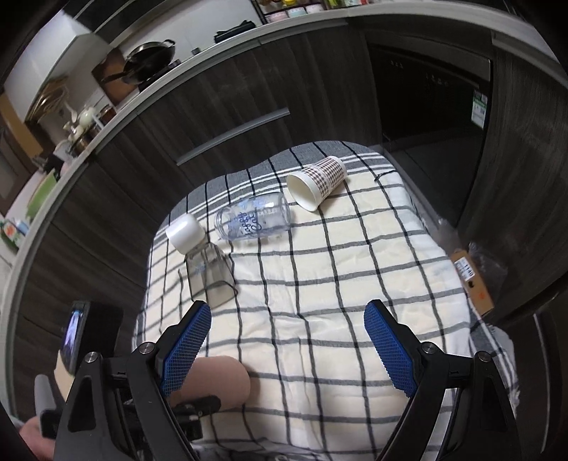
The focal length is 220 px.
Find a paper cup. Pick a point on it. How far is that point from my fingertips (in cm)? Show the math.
Where the fingertips would meet: at (289, 304), depth ≈ 12.9 cm
Paper cup: at (310, 184), depth ≈ 33.2 cm
Forward = object depth − fingertip depth = 33.2 − 12.9 = 20.3 cm
Right of the fingertips ≈ 3.5 cm
Down from the fingertips ≈ -12.9 cm
Distance = √(forward² + right² + down²) = √(20.3² + 3.5² + (-12.9)²) = 24.3 cm
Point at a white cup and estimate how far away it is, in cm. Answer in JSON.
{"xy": [184, 232], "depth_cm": 39.5}
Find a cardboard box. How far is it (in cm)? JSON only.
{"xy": [472, 281], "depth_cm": 40.3}
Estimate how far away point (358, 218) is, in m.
0.343
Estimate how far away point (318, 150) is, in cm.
47.6
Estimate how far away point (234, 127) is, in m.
0.857
